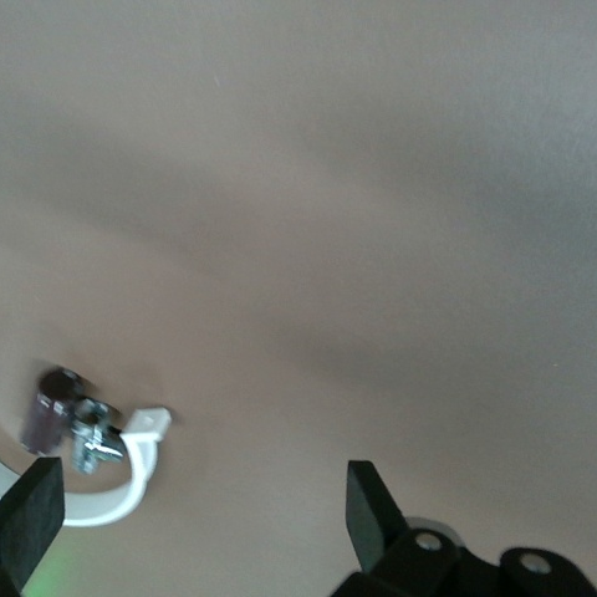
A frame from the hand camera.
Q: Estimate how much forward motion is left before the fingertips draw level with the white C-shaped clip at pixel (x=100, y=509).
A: 19.8 centimetres
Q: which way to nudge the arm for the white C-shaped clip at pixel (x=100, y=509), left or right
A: left
